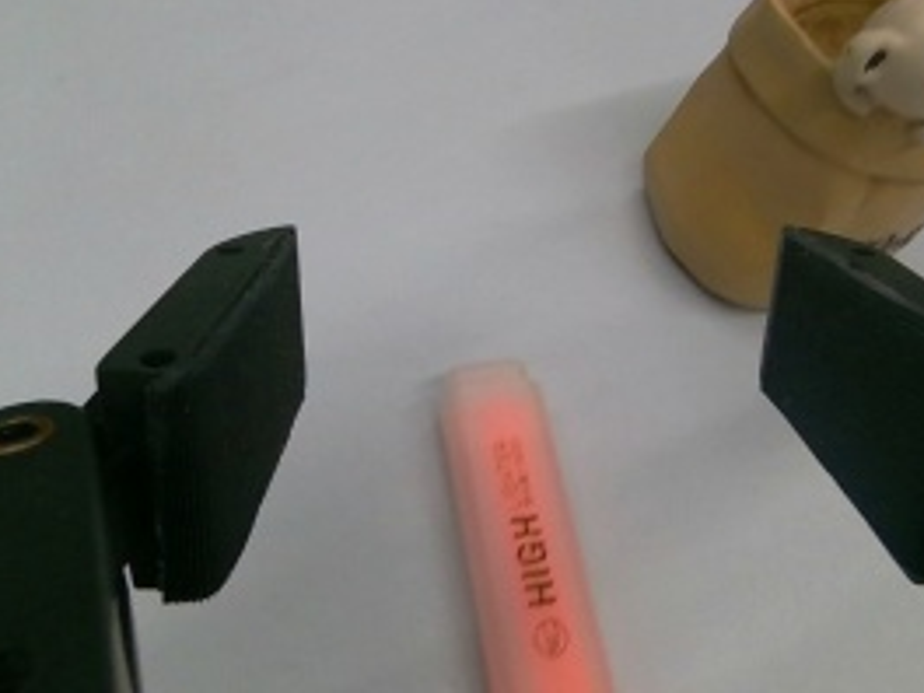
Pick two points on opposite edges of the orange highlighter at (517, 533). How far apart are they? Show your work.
True span ≈ 2.5 cm
Opposite edges: (463, 543), (573, 523)
Apparent span = √((573 − 463)² + (543 − 523)²) = 112 px
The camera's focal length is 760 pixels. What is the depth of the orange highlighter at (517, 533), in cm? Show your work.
Depth = focal length × true span ÷ apparent span = 760 × 2.5 ÷ 112 = 17.0 cm
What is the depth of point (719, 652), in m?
0.17
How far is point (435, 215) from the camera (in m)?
0.23
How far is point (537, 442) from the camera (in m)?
0.18
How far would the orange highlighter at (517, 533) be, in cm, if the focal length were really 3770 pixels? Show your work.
Depth = focal length × true span ÷ apparent span = 3770 × 2.5 ÷ 112 = 84.2 cm
